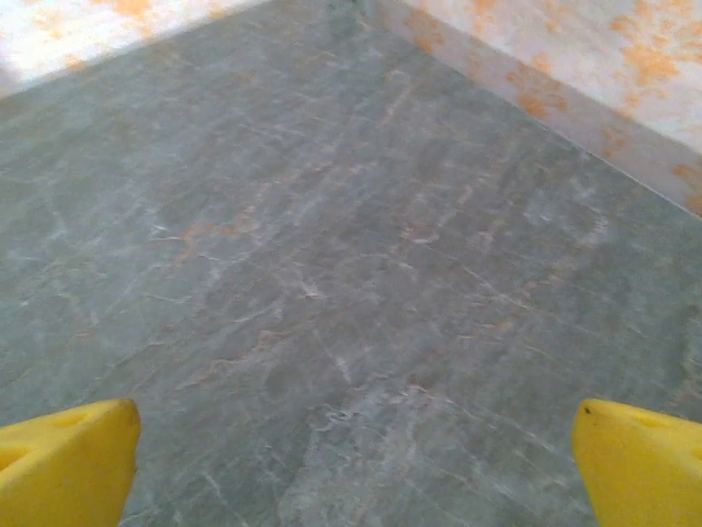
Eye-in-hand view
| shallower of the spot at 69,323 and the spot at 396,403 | spot at 396,403 |
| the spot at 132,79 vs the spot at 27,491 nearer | spot at 27,491 |
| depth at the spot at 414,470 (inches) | 6 |
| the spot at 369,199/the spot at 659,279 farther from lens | spot at 369,199 |
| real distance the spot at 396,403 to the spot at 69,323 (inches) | 6 |
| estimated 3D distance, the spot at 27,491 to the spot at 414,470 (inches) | 4 |
